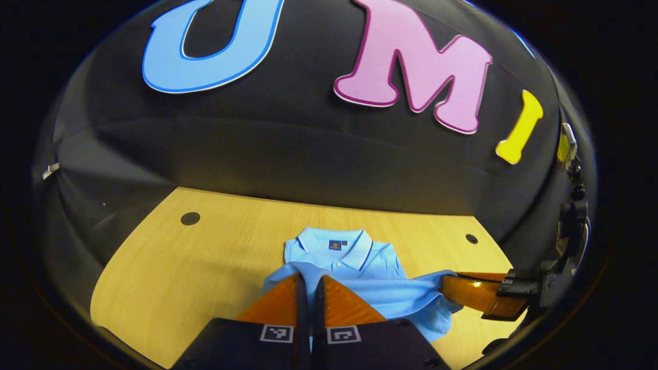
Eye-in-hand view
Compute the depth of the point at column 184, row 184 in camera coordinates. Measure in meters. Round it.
I'd say 0.42 m.
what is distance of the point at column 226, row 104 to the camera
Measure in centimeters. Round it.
It's roughly 27 cm from the lens.
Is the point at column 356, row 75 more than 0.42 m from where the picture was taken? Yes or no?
No.
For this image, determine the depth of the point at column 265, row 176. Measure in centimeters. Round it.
The depth is 41 cm.
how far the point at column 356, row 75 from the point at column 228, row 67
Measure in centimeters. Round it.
roughly 21 cm
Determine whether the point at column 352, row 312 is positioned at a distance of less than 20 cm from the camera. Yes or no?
Yes.
